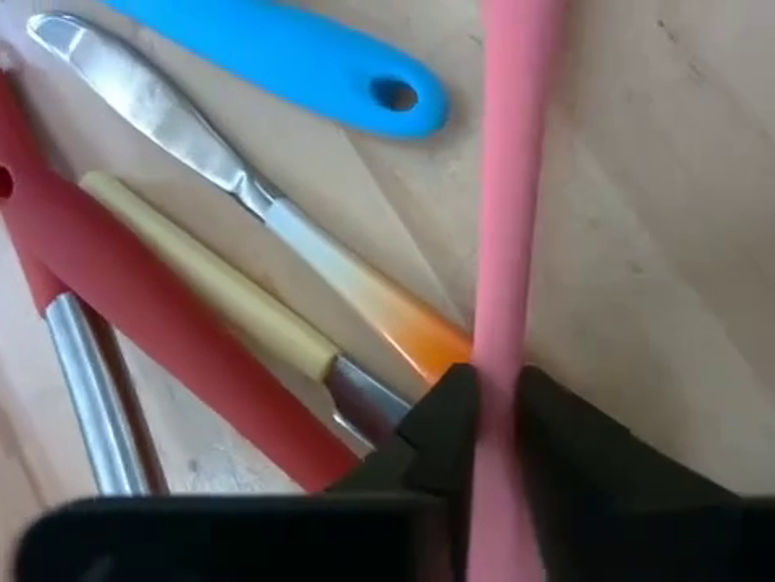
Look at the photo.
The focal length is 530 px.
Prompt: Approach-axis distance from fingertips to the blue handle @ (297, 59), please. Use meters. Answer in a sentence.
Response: The axial distance from the jaws to the blue handle @ (297, 59) is 0.047m.

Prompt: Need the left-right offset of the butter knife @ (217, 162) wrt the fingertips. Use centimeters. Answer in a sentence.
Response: The left-right offset of the butter knife @ (217, 162) with respect to the end effector is 7.9cm to the left.

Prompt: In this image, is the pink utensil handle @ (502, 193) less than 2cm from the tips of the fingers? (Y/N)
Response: N.

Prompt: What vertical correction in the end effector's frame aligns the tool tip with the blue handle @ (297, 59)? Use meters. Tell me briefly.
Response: Go 0.067m up.

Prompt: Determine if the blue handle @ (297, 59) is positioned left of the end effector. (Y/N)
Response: Y.

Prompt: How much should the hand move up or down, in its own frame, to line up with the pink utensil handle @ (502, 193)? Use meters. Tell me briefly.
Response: Move the gripper 0.037m up.

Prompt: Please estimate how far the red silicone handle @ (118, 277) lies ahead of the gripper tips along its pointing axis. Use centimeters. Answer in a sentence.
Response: To be level with the red silicone handle @ (118, 277), the gripper must still advance 3.6cm.

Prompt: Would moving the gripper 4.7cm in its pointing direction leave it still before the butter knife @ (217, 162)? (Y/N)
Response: Y.

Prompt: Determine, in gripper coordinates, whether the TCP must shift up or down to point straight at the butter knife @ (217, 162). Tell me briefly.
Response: Move the gripper up.

